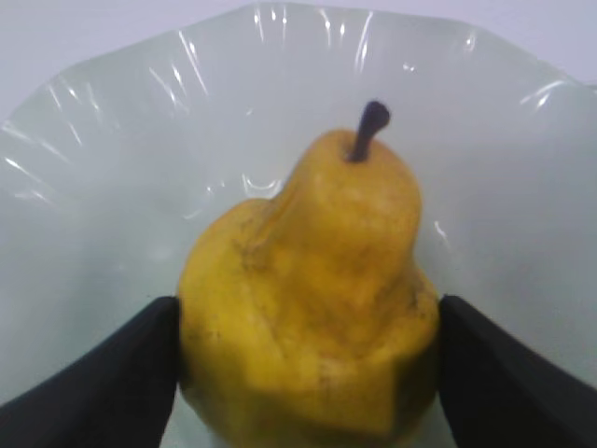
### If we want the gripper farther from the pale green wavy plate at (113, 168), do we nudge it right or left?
right

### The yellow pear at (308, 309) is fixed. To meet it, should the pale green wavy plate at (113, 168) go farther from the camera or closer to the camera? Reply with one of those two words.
closer

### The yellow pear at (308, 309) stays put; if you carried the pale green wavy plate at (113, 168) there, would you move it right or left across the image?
right

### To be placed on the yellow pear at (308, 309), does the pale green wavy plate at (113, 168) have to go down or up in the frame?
down

